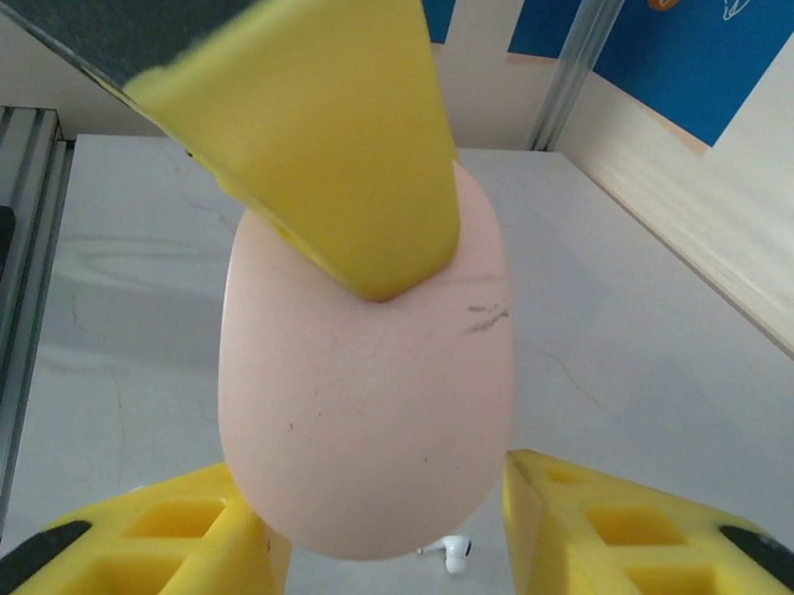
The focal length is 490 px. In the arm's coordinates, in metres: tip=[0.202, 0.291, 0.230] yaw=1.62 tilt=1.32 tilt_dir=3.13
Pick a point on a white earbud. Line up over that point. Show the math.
White earbud: pixel (449, 550)
Going straight down, the gripper lands at: (401, 471)
Gap right in the image ≈ 0.080 m
Gap up in the image ≈ 0.071 m, after correcting for the viewing angle (in raw pixels, the point is below the landing spot)
Image right, in the arm's axes = (cos(yaw), sin(yaw)) = (cos(1.62), sin(1.62)) = (-0.049, 0.999)
Image up, in the arm's axes = (-sin(yaw), cos(yaw)) = (-0.999, -0.049)
Move = gap right · image right + gap up · image up = 0.080 · (-0.049, 0.999) + 0.071 · (-0.999, -0.049) = (-0.075, 0.076) m
Target = tip + move = (0.202, 0.291) + (-0.075, 0.076) = (0.127, 0.367) m
Distance to move = √((-0.075)² + 0.076²) = 0.107 m
Lined up before moving (within 0.02 m)? 0.107 ≥ 0.02, so no
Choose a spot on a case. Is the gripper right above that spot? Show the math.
Case: pixel (366, 397)
Going straight down, the gripper lands at: (401, 471)
Gap right in the image ≈ -0.012 m
Gap up in the image ≈ -0.004 m
Image right, in the arm's axes = (cos(yaw), sin(yaw)) = (cos(1.62), sin(1.62)) = (-0.049, 0.999)
Image up, in the arm's axes = (-sin(yaw), cos(yaw)) = (-0.999, -0.049)
Move = gap right · image right + gap up · image up = -0.012 · (-0.049, 0.999) + (-0.004) · (-0.999, -0.049) = (0.005, -0.012) m
Target = tip + move = (0.202, 0.291) + (0.005, -0.012) = (0.207, 0.279) m
Distance to move = √(0.005² + (-0.012)²) = 0.013 m
Lined up (within 0.02 m)? 0.013 < 0.02, so yes
